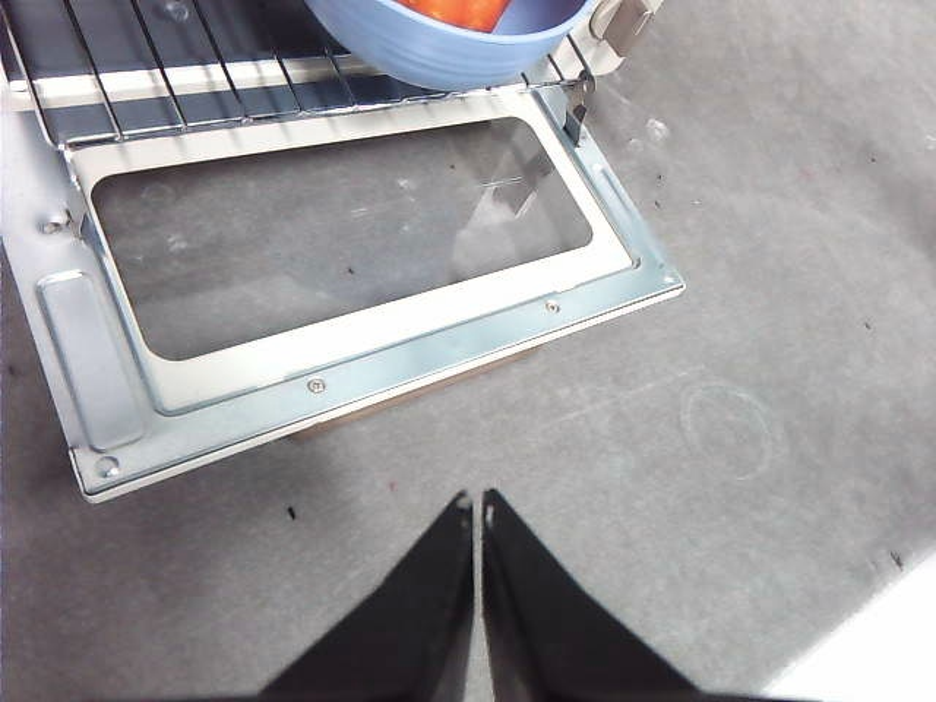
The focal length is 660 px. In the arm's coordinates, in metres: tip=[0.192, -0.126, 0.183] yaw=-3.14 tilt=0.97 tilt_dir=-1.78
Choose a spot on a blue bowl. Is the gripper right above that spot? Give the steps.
Blue bowl: pixel (427, 51)
Spot straight below the gripper: (356, 655)
Offset right in the image ≈ -0.011 m (measured in the arm's xy plane; from this camera angle, the point appears right of the landing spot)
Offset up in the image ≈ 0.191 m
Image right, in the arm's axes = (cos(yaw), sin(yaw)) = (cos(-3.14), sin(-3.14)) = (-1.000, -0.002)
Image up, in the arm's axes = (-sin(yaw), cos(yaw)) = (0.002, -1.000)
Move = offset right · image right + offset up · image up = -0.011 · (-1.000, -0.002) + 0.191 · (0.002, -1.000) = (0.011, -0.191) m
New position = tip + move = (0.192, -0.126) + (0.011, -0.191) = (0.203, -0.317) m
Length of the move = √(0.011² + (-0.191)²) = 0.191 m
Lined up (within 0.02 m)? 0.191 ≥ 0.02, so no
